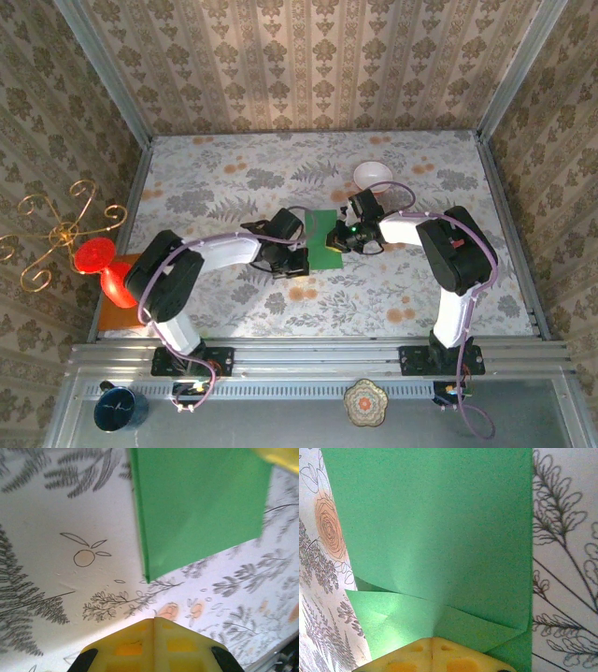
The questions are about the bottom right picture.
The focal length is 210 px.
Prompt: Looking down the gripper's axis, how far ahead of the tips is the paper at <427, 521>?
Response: 0.5 cm

